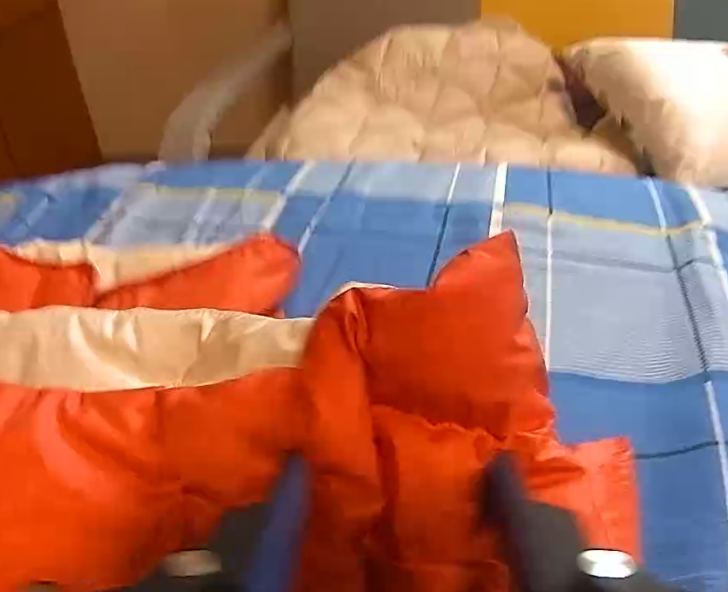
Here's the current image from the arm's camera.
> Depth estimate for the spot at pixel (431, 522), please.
About 113 mm from the camera.
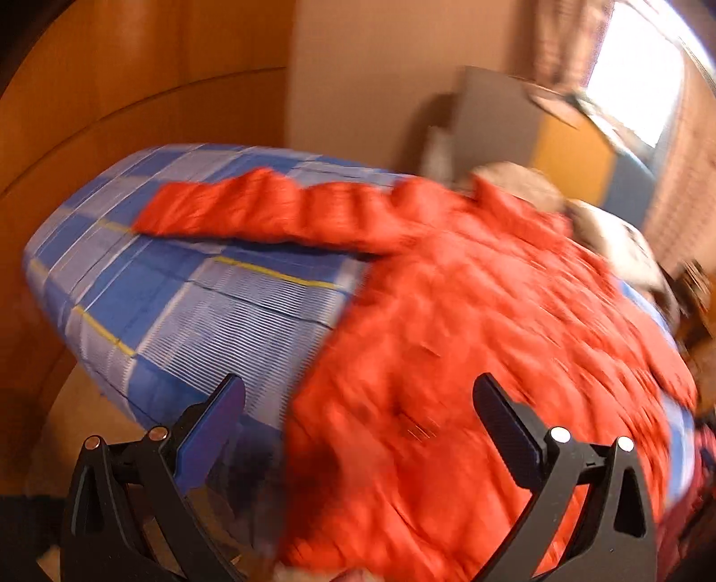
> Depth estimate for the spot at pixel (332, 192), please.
About 353 mm from the camera.
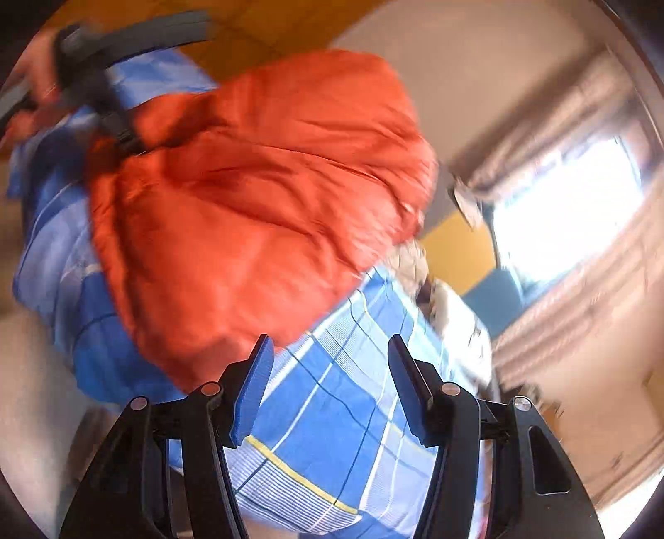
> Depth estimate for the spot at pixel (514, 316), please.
About 1217 mm from the camera.
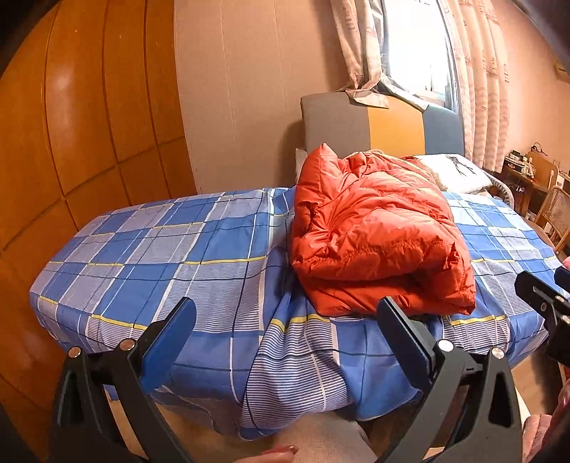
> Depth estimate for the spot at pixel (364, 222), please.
About 247 mm from the camera.
